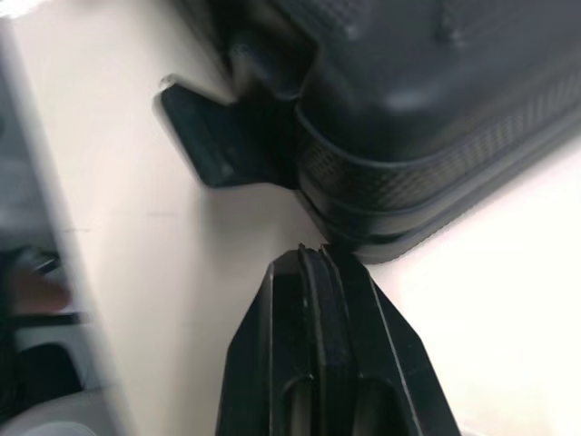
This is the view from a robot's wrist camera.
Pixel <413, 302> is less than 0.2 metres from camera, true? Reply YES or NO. YES
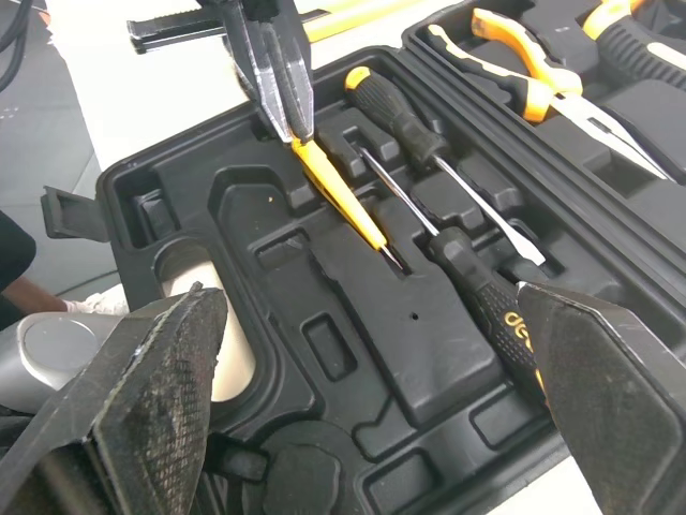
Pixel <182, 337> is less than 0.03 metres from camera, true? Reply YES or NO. NO
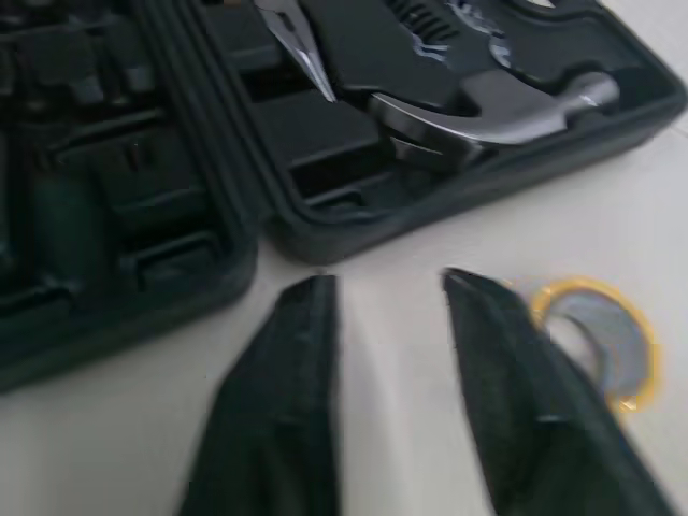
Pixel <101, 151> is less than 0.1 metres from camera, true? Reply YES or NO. NO
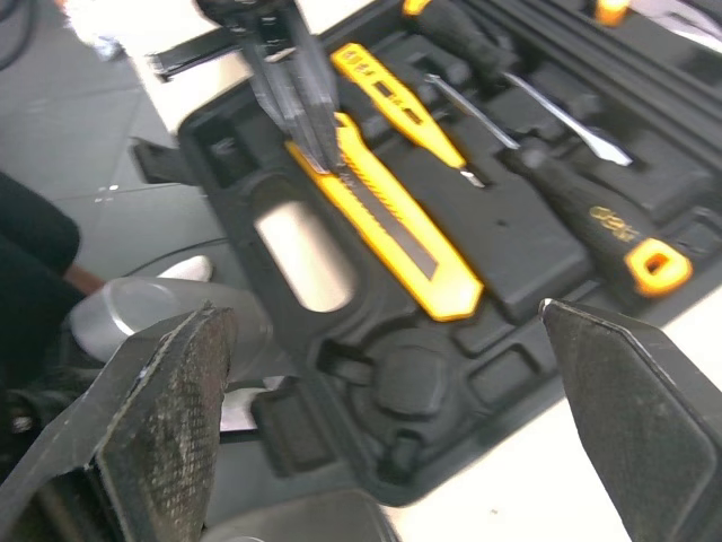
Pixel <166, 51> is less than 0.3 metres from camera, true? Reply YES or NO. YES
